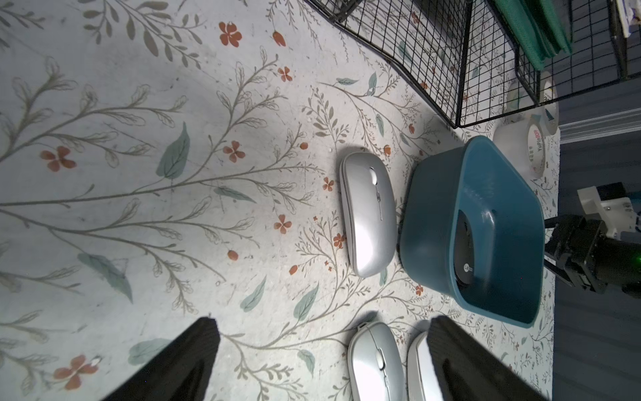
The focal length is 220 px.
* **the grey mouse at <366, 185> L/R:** Right
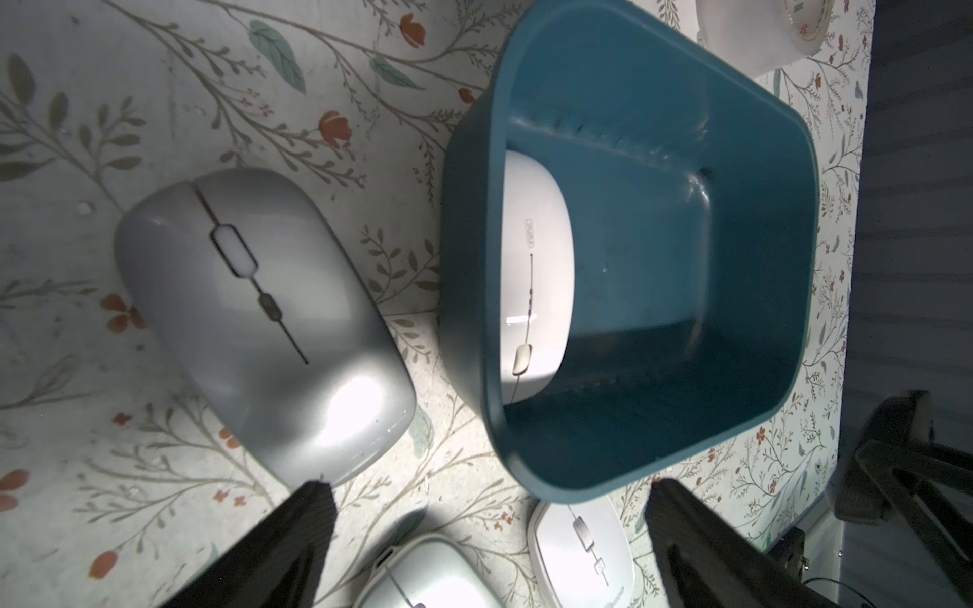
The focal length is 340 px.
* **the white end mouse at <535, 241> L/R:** Right
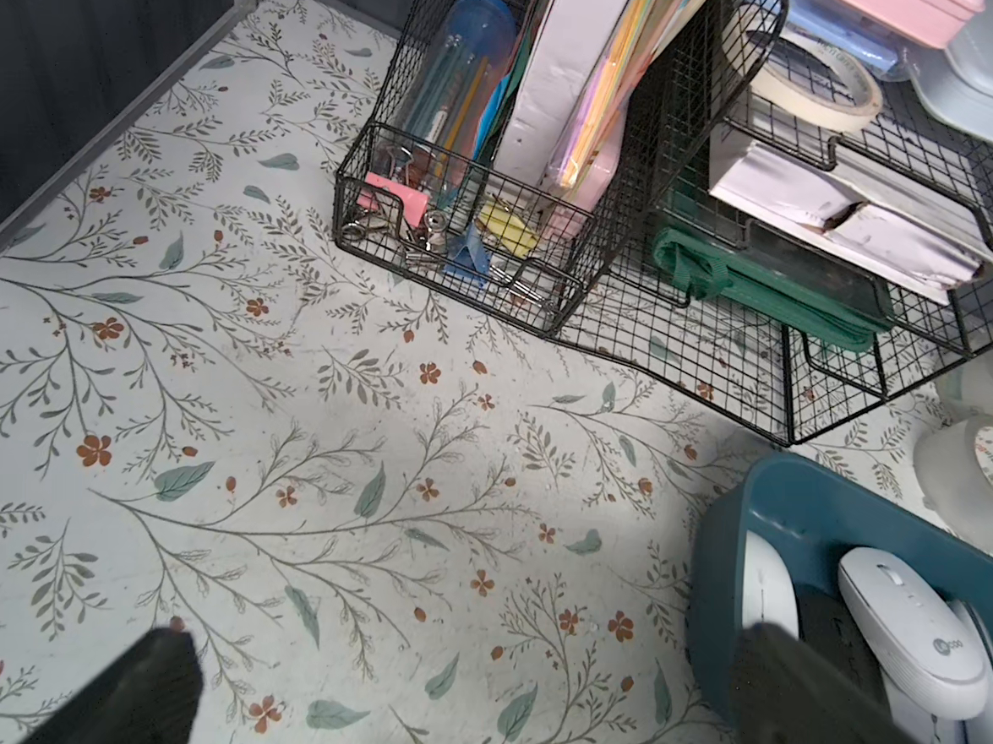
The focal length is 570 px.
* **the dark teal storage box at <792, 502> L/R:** Right
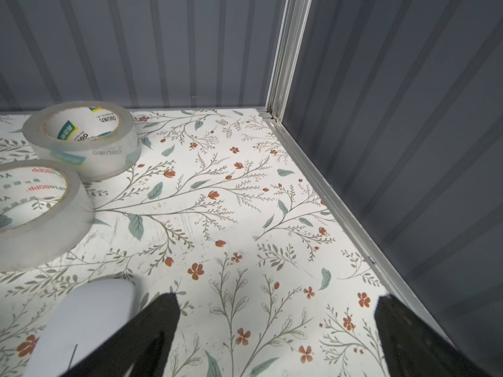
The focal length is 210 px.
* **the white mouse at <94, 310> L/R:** Left
